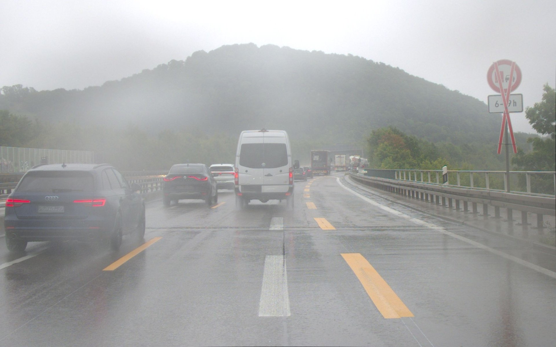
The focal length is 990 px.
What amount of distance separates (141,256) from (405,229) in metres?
8.04

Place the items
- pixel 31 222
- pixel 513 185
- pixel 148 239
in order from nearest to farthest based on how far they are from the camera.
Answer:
pixel 31 222 → pixel 148 239 → pixel 513 185

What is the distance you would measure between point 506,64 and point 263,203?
1253 cm

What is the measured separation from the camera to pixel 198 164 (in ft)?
105

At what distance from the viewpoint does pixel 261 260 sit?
3200 centimetres

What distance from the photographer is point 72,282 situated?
39.6 ft

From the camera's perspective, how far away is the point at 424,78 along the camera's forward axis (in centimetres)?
2171

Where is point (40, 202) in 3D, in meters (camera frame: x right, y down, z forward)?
(-3.49, 0.47, 14.65)

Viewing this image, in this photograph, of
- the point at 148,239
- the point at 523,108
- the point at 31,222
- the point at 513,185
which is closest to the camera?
the point at 31,222

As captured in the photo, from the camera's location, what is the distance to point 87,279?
14650mm

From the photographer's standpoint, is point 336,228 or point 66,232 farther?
point 336,228

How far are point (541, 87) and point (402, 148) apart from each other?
127 inches

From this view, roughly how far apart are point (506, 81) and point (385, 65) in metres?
2.63

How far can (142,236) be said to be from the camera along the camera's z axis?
1693cm

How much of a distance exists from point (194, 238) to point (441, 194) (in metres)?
15.5

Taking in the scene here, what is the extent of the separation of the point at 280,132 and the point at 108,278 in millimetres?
17829

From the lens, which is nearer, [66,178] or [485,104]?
[66,178]

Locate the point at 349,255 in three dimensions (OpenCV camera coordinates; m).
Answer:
(1.12, 1.29, 15.05)

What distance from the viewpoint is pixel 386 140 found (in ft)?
72.1

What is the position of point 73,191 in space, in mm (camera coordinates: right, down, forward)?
(-3011, 323, 14753)

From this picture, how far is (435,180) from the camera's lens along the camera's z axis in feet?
71.1

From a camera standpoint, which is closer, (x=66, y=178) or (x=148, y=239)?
(x=66, y=178)

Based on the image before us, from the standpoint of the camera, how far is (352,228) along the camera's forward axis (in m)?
21.9
